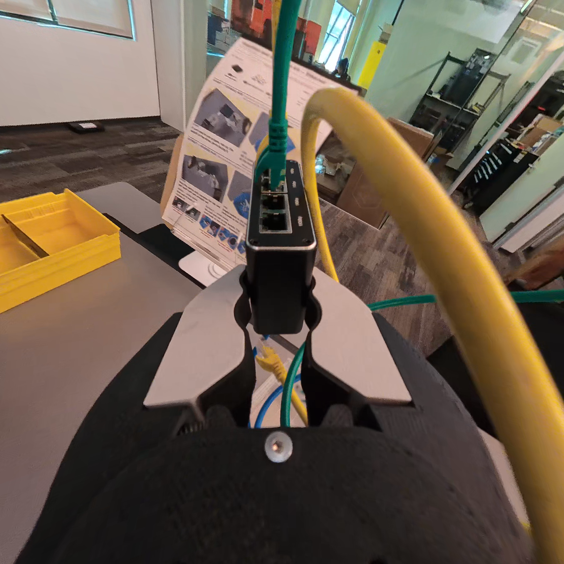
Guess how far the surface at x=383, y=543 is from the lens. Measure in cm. 3.8 cm
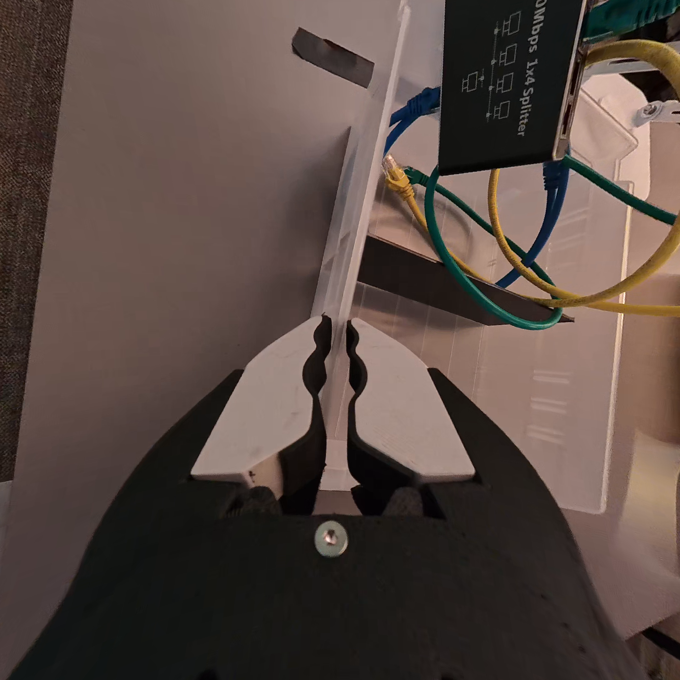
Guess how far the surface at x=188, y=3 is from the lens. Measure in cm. 19.8 cm
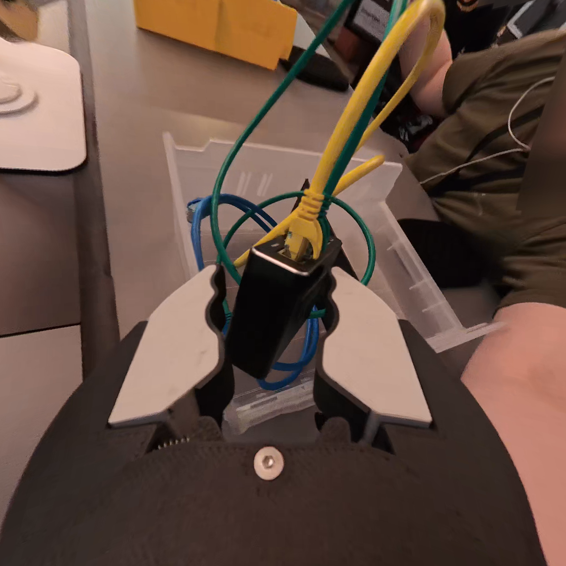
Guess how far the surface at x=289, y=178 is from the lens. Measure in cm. 27.0 cm
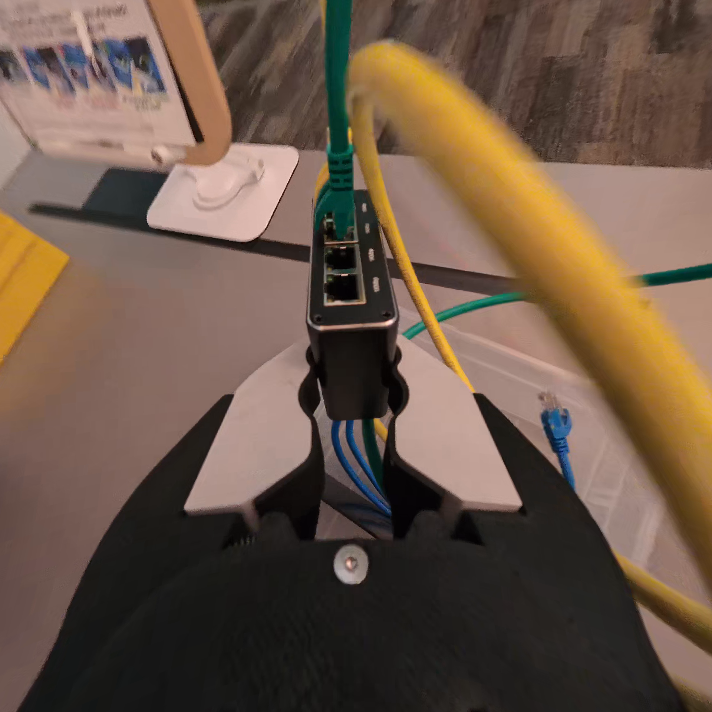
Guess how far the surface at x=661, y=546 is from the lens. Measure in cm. 21.8 cm
